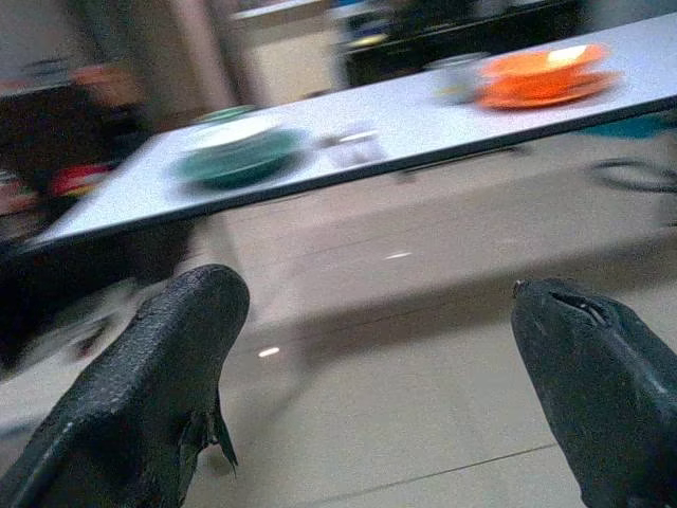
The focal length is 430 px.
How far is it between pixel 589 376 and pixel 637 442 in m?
0.012

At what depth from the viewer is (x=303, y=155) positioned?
0.711 m

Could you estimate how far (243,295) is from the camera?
0.105 metres

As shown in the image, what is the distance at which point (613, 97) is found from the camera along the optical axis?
667 millimetres

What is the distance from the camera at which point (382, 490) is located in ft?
2.876

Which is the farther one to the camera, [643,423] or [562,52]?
[562,52]

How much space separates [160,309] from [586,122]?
2.285ft

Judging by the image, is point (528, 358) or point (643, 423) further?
point (528, 358)

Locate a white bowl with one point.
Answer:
(234, 132)

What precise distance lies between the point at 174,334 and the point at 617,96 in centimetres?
79.5

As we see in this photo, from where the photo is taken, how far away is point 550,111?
0.671 m

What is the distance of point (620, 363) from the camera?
0.066 metres

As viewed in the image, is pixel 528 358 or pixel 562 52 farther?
pixel 562 52

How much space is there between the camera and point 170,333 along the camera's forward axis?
0.070 m

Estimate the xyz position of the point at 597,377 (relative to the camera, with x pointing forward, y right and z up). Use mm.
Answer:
(70, 41, -20)

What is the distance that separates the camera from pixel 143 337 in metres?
0.069

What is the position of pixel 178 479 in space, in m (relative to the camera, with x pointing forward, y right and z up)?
(0.067, -0.025, -0.035)

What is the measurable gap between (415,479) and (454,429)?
0.484 ft
